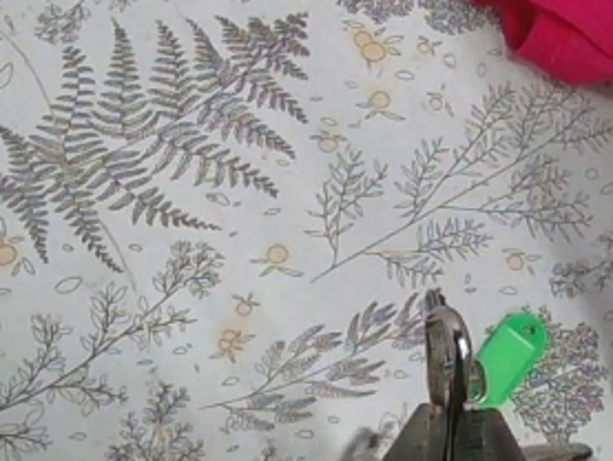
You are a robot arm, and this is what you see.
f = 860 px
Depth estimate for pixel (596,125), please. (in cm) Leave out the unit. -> 41.2
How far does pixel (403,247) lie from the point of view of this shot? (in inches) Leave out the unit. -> 15.1
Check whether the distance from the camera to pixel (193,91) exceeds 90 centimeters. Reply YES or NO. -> NO.
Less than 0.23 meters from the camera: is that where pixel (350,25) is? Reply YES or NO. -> NO.
